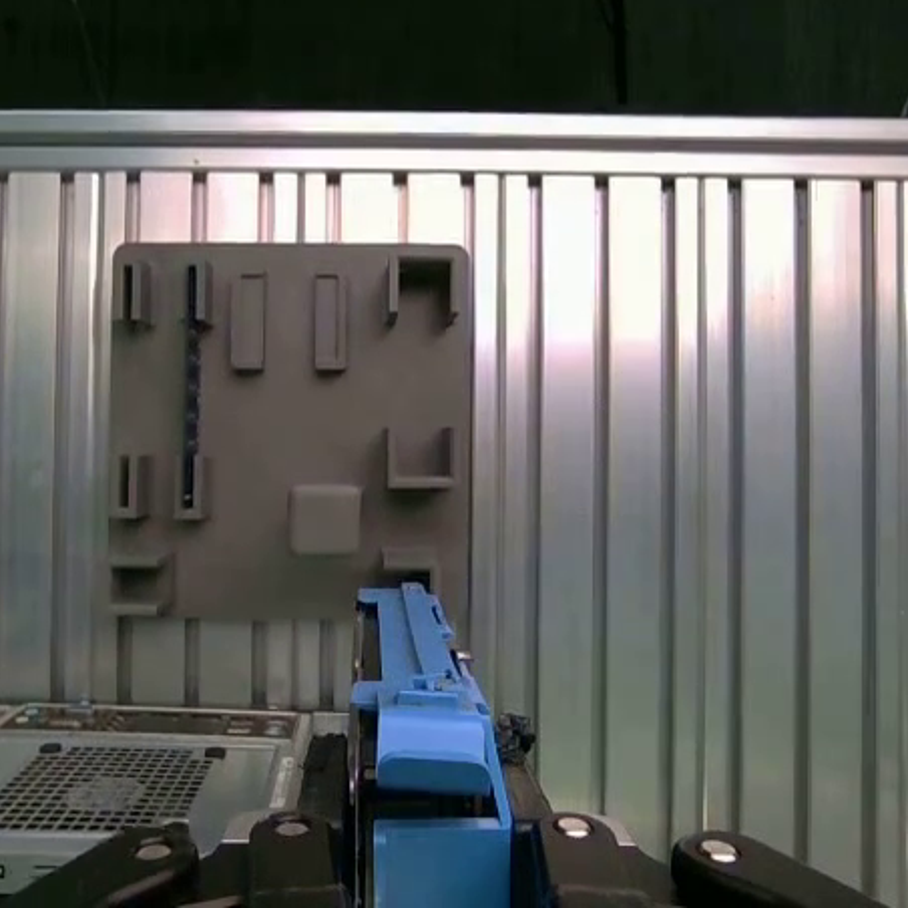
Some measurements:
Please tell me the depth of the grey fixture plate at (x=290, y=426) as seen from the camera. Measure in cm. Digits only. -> 45.3
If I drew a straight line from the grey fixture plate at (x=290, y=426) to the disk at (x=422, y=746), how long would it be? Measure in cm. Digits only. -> 33.9
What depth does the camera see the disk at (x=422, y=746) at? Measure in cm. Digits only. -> 12.2
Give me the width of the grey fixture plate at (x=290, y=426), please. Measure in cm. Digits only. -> 20.8
